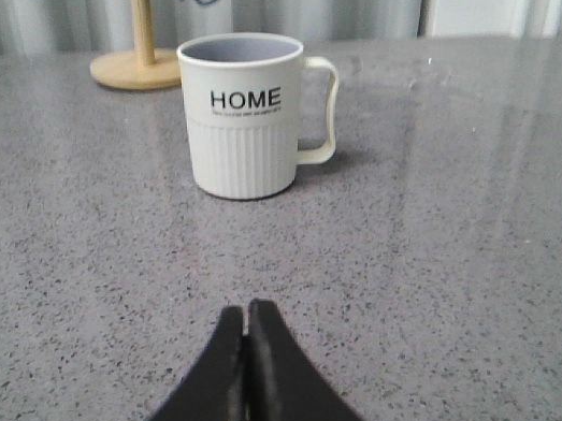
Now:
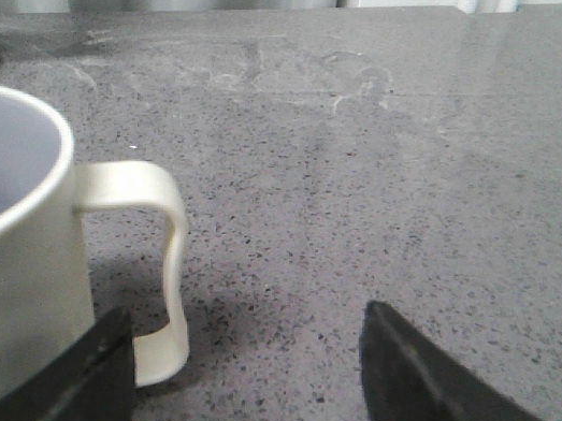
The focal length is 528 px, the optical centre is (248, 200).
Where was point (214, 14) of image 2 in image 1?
[329, 43]
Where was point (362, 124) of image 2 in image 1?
[427, 92]
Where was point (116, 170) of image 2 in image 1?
[314, 58]
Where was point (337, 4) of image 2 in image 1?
[418, 34]
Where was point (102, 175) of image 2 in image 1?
[309, 59]
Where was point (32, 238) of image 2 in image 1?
[297, 64]
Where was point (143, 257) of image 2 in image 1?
[304, 138]
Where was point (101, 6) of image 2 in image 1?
hidden
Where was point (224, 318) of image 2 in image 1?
[346, 156]
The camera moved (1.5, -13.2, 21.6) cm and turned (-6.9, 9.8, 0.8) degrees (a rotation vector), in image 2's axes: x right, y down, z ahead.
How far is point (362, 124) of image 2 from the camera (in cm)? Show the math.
In image 1: (427, 92)
Lens distortion: small
Without the rotation = (427, 92) rotated by (6.9, -9.8, -0.8) degrees = (333, 28)
Parallax in y = 28 − 124 = -96 px
Pixels from centre = 28 − 200 = -172 px
Depth = (focal length × move down − pixels from centre × move ahead) / parallax = (528 × (-13.2) − (-172) × 21.6) / (-96) = (-6969.6 − (-3715.2)) / (-96) = -3254.4 / (-96) = 33.9 cm
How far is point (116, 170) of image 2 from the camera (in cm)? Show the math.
In image 1: (314, 58)
Lens distortion: small
Without the rotation = (314, 58) rotated by (6.9, -9.8, -0.8) degrees = (222, -12)
Parallax in y = -12 − 170 = -182 px
Pixels from centre = -12 − 200 = -212 px
Depth = (focal length × move down − pixels from centre × move ahead) / parallax = (528 × (-13.2) − (-212) × 21.6) / (-182) = (-6969.6 − (-4579.2)) / (-182) = -2390.4 / (-182) = 13.1 cm
